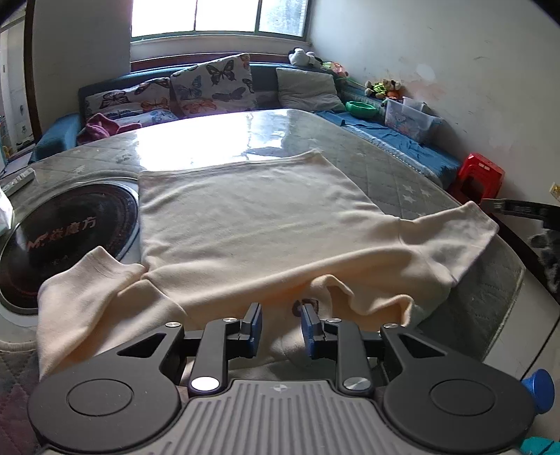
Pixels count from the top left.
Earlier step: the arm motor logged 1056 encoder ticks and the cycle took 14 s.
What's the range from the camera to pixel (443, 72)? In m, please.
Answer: 1.441 meters.
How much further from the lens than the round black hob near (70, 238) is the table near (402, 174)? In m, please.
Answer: 0.204 meters.
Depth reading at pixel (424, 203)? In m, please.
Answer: 0.374 meters.
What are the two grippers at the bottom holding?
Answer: They don't clearly hold anything; their open fingers are in front of the beige cloth, and contact can't be confirmed.
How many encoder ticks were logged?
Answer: The arm motor logged 1056 encoder ticks.
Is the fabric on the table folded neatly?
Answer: No, it is spread out loosely with wrinkles and uneven edges.
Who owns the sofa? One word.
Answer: Unknown
